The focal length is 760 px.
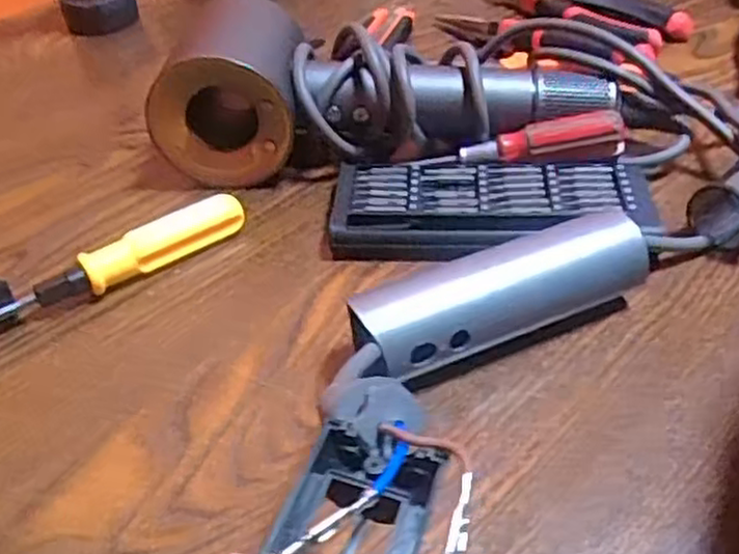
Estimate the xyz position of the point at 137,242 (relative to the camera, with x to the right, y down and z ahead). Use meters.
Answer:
(-0.109, -0.016, 0.359)

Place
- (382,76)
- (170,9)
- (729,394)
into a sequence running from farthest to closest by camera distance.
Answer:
(170,9) → (382,76) → (729,394)

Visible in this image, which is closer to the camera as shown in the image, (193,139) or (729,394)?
(729,394)

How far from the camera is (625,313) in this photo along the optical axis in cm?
33.5

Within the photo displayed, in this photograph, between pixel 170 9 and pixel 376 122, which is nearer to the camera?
pixel 376 122

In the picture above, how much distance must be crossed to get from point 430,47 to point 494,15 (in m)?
0.076

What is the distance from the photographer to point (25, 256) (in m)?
0.384

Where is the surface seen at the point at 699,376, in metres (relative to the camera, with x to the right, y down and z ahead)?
(0.132, 0.040, 0.306)

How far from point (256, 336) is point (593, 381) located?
0.471 feet

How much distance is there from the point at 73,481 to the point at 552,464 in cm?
17.7

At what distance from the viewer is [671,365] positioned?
1.021 feet

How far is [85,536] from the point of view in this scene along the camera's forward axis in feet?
0.870

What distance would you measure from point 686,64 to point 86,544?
44.9cm

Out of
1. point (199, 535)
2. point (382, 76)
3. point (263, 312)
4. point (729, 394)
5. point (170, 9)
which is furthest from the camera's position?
point (170, 9)

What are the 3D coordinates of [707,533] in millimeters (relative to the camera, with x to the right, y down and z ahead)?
(113, 86, 254)

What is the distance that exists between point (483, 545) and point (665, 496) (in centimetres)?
6.7

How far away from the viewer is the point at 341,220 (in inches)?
14.62

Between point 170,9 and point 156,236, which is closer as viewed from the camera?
point 156,236

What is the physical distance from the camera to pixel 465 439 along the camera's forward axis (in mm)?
289

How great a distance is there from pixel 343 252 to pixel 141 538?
16.1cm

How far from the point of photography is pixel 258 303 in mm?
351

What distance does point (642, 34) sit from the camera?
49.7 centimetres

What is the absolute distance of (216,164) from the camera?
415mm
